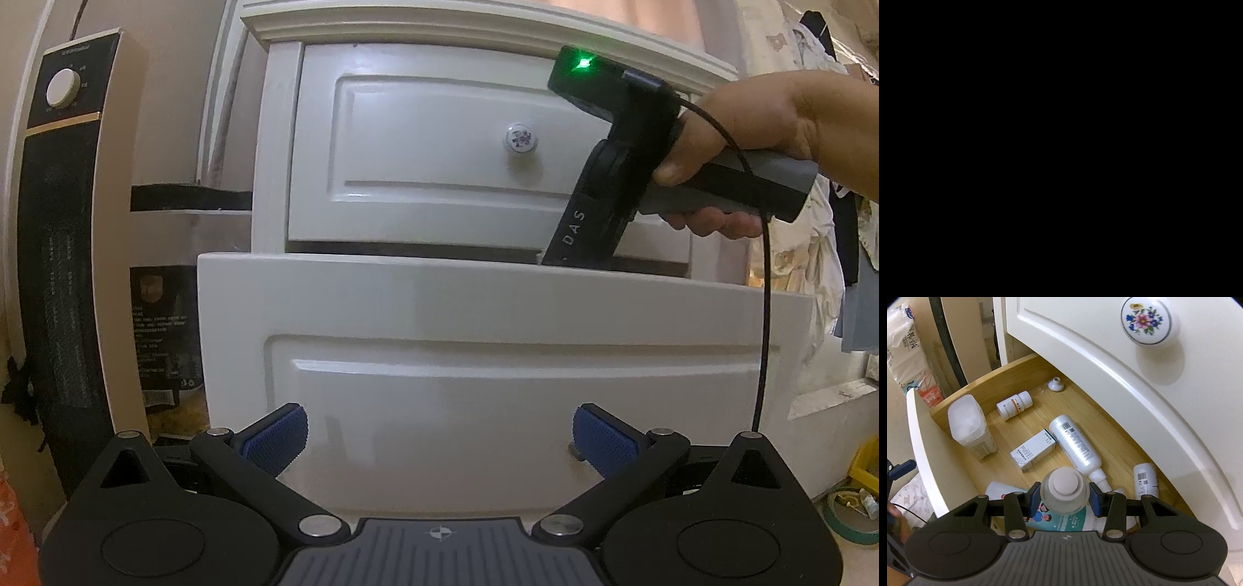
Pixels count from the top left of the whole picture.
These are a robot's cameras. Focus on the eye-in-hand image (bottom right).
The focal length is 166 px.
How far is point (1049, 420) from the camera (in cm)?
27.9
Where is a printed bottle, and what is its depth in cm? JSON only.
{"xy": [1065, 519], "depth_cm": 17.4}
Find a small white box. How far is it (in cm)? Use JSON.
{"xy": [1033, 450], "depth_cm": 22.6}
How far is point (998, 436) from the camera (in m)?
0.26
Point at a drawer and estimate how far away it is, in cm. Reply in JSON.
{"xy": [1021, 370], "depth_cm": 24.3}
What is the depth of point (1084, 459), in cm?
22.2
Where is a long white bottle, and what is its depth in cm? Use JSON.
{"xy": [1075, 443], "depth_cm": 22.8}
